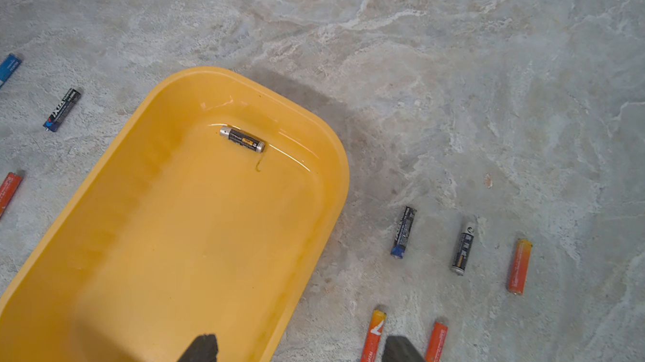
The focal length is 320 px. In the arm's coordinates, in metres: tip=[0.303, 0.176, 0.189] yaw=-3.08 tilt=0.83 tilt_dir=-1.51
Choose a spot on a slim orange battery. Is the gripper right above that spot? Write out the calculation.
Slim orange battery: pixel (522, 249)
Going straight down, the gripper lands at: (301, 315)
Offset right in the picture ≈ 0.188 m
Offset up in the picture ≈ 0.049 m
Picture right, in the arm's axes = (cos(yaw), sin(yaw)) = (cos(-3.08), sin(-3.08)) = (-0.998, -0.062)
Picture up, in the arm's axes = (-sin(yaw), cos(yaw)) = (0.062, -0.998)
Move = offset right * picture right + offset up * picture up = 0.188 * (-0.998, -0.062) + 0.049 * (0.062, -0.998) = (-0.185, -0.061) m
Goal = tip + move = (0.303, 0.176) + (-0.185, -0.061) = (0.118, 0.115) m
Length of the move = sqrt((-0.185)^2 + (-0.061)^2) = 0.195 m
Lined up (within 0.02 m)? 0.195 >= 0.02, so no
